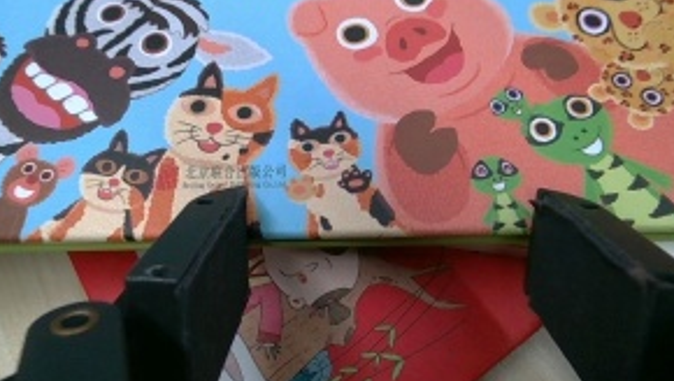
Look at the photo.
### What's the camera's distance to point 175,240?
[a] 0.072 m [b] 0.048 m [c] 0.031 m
[a]

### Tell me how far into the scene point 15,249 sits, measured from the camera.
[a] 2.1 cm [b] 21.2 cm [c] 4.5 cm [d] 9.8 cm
[d]

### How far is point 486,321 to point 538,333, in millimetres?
18 mm

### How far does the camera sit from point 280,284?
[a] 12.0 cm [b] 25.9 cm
[a]

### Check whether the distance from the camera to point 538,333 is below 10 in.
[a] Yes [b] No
[a]

